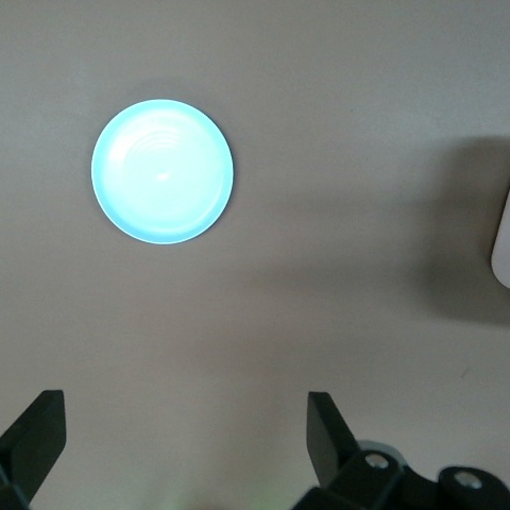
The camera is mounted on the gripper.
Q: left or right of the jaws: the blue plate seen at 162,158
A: left
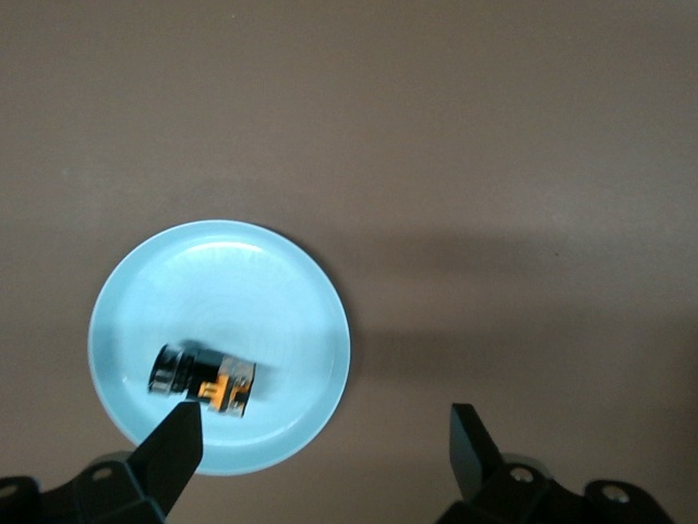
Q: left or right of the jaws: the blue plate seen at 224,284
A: left
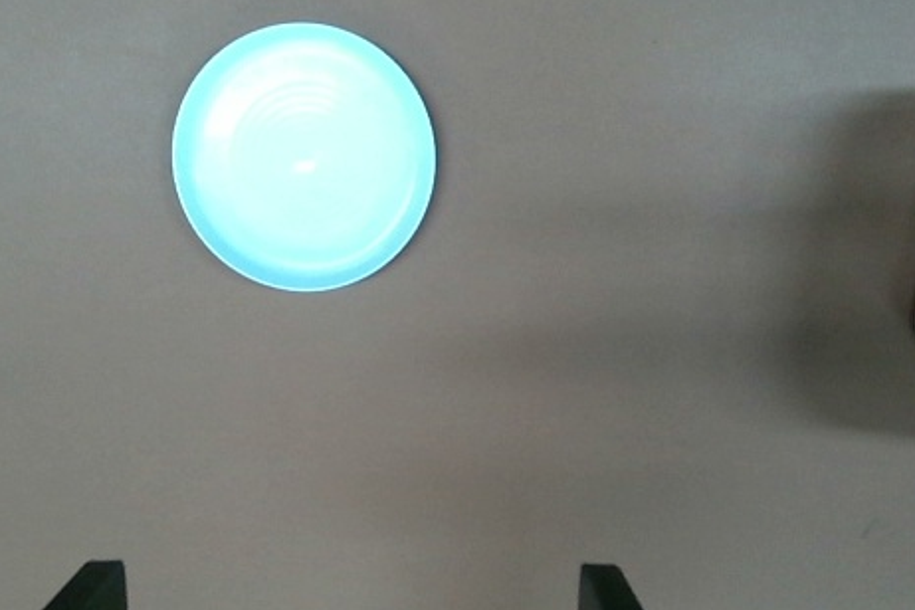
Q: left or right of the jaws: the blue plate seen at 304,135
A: left
